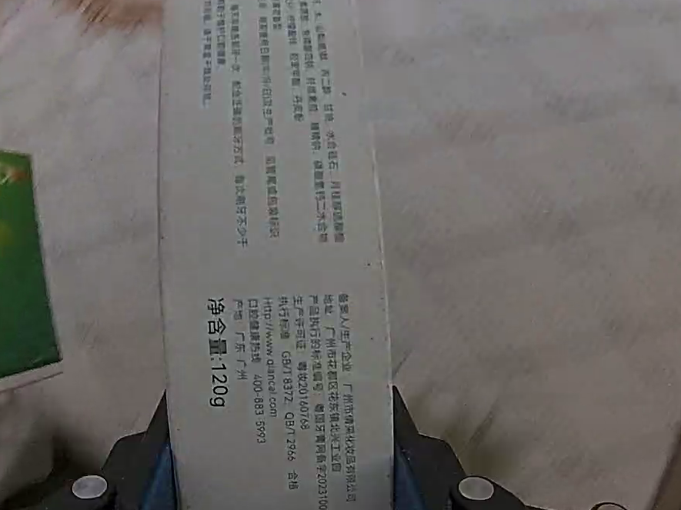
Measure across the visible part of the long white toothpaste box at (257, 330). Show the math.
Actual size ≈ 4.9 cm
Opposite edges: (163, 336), (388, 322)
Size in the image = √((388 - 163)² + (336 - 322)²) = 225 px
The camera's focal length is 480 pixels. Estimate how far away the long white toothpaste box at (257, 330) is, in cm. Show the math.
Distance from the camera = focal length × actual size / size in the image = 480 × 4.9 / 225 = 10.5 cm
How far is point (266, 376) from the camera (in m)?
0.10
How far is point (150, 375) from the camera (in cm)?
22.8
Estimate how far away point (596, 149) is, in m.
0.18
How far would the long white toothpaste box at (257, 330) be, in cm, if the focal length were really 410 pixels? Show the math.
Distance from the camera = focal length × actual size / size in the image = 410 × 4.9 / 225 = 8.9 cm
